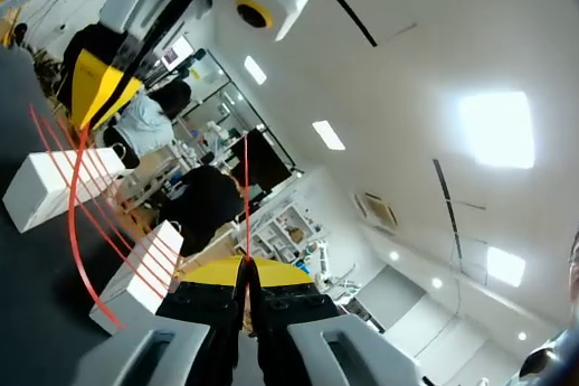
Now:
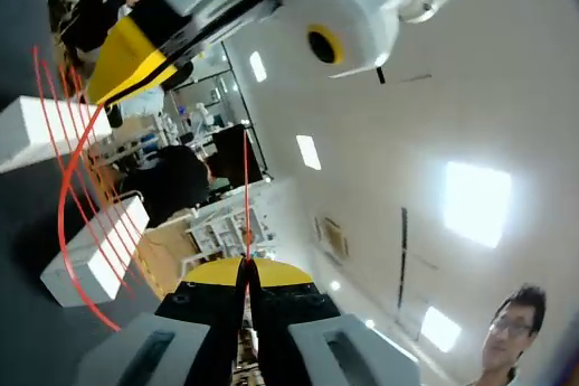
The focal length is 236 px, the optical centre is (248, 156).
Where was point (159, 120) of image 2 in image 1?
[174, 148]
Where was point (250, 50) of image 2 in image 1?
[242, 56]
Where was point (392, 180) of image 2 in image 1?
[415, 135]
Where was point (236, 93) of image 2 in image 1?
[243, 102]
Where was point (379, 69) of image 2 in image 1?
[367, 34]
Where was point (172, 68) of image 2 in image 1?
[136, 81]
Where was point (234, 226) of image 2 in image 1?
[279, 229]
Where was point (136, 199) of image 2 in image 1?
[166, 223]
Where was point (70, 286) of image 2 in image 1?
[115, 314]
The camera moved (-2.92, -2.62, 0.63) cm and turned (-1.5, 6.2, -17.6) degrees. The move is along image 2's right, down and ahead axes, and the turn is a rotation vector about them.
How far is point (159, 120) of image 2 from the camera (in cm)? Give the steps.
In image 1: (174, 148)
Lens distortion: too large to triangulate
Depth ≈ 185.9 cm
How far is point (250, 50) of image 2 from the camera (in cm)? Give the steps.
In image 1: (242, 56)
Lens distortion: too large to triangulate
Depth ≈ 492.2 cm
